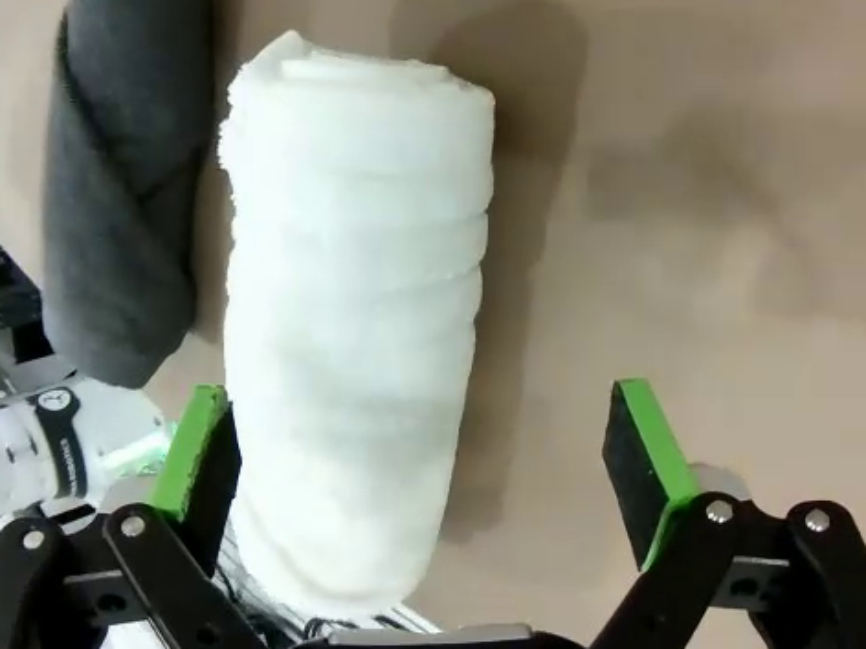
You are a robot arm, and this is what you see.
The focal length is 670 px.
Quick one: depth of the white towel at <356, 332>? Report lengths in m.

Around 0.194 metres.

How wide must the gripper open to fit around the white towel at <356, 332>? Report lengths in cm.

I'd put it at 8.2 centimetres.

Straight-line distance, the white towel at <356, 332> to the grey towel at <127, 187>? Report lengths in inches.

6.6 inches

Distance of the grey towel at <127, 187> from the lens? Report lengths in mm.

Approximately 296 millimetres.

